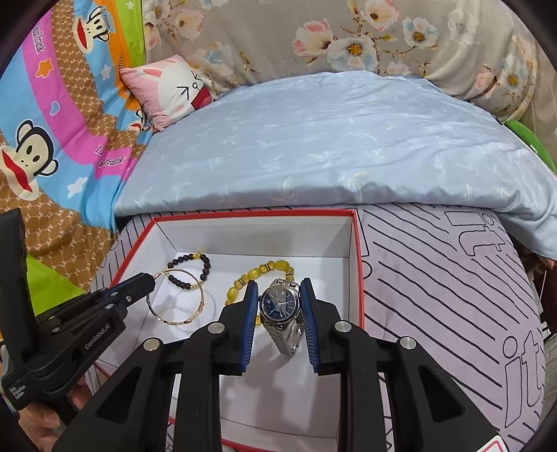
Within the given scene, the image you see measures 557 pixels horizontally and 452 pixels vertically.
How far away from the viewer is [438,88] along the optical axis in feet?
1.947

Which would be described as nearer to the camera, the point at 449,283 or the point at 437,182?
the point at 449,283

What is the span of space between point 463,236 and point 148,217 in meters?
0.500

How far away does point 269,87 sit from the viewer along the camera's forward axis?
29.28 inches

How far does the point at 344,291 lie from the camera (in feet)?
0.643

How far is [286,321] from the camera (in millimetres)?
110

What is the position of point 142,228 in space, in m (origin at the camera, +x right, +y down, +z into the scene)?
(-0.248, -0.010, 0.333)

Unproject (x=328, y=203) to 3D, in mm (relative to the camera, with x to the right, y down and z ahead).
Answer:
(62, -38, 266)

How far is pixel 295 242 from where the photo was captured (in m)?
0.217

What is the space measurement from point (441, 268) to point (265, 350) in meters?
0.198

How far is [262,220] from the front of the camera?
0.669ft

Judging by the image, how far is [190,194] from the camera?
0.995 feet

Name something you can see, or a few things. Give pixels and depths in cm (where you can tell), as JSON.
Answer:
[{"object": "red-rimmed white box", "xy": [361, 264], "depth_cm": 14.2}, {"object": "dark bead bracelet", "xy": [206, 266]}, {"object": "thin gold bangle", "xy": [182, 323]}, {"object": "yellow bead bracelet", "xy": [257, 269]}, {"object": "grey striped cover", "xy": [452, 289], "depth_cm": 16.3}, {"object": "cartoon blanket", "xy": [53, 139]}]

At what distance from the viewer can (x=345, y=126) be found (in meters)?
0.375

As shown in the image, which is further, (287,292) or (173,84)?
(173,84)

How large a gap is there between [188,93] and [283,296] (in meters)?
0.930

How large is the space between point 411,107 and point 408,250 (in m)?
0.511

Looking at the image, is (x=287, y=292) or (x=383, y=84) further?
(x=383, y=84)
